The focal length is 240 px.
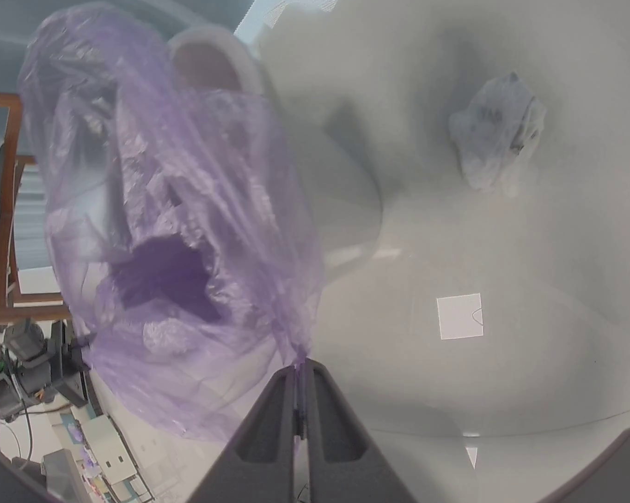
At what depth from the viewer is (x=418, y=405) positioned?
0.937ft

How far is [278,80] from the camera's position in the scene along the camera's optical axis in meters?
0.352

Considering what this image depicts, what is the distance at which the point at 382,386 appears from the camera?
31.1 cm

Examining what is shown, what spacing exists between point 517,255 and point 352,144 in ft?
0.797

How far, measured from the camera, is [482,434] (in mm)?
236

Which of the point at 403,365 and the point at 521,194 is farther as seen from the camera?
the point at 403,365

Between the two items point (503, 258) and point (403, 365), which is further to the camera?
point (403, 365)

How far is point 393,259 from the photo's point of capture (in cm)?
29.5

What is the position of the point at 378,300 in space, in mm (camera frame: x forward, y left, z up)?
(309, -84, -64)

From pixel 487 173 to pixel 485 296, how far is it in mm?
133

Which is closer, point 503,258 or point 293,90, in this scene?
point 503,258

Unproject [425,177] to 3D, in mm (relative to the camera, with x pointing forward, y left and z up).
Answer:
(265, -132, 88)

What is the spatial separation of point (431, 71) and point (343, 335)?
1.232ft

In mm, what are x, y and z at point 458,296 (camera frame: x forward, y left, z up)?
(255, -168, -53)

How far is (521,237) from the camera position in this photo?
0.209 meters

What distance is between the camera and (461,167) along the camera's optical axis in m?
0.230

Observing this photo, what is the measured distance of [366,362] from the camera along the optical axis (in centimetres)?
32.2

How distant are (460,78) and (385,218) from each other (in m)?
0.201

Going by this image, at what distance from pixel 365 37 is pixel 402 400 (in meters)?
0.525

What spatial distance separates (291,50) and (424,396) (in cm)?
57.5

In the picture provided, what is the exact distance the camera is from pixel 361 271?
318mm
